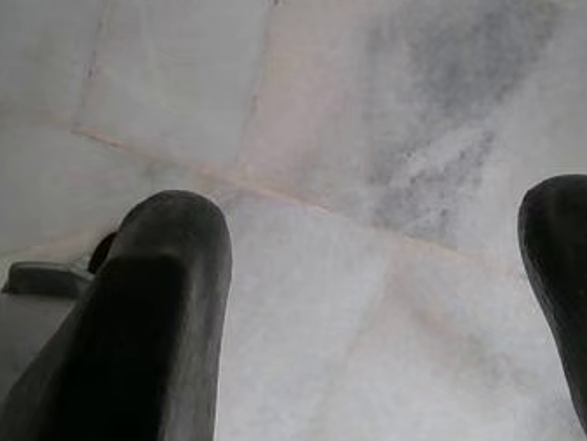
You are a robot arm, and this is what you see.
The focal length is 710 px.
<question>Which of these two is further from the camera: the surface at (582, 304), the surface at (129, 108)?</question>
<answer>surface at (129, 108)</answer>
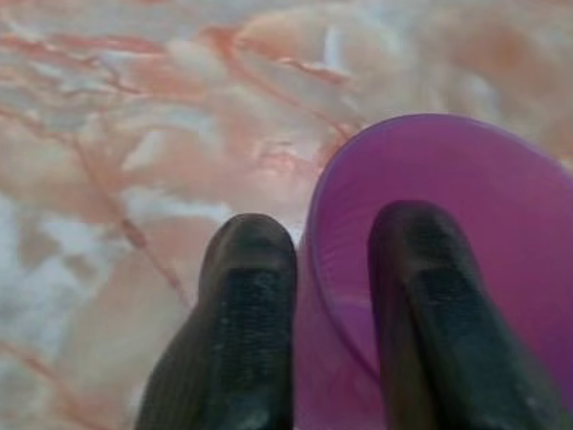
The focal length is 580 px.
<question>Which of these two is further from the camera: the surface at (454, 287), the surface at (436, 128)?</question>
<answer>surface at (436, 128)</answer>
